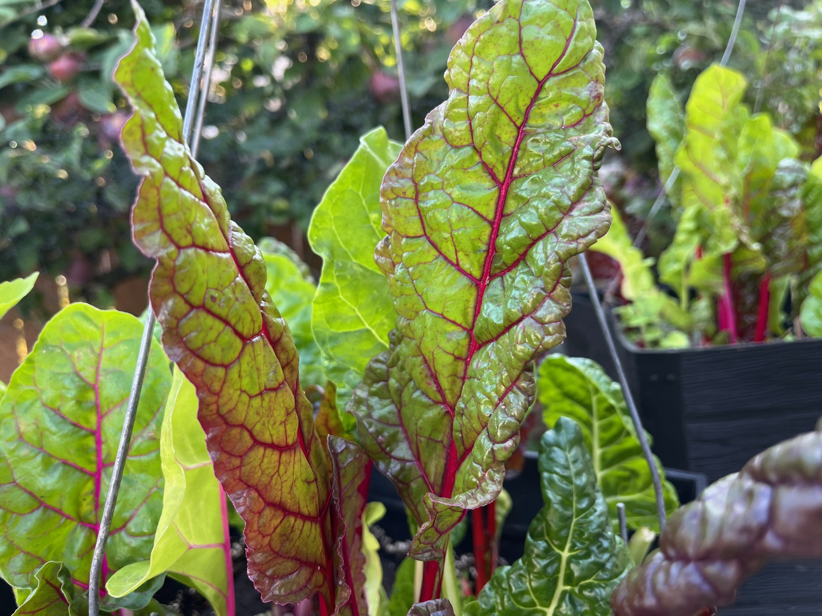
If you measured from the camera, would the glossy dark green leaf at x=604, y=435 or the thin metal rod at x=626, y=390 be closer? thin metal rod
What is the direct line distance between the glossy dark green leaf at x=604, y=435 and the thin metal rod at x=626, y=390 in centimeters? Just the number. 14.1
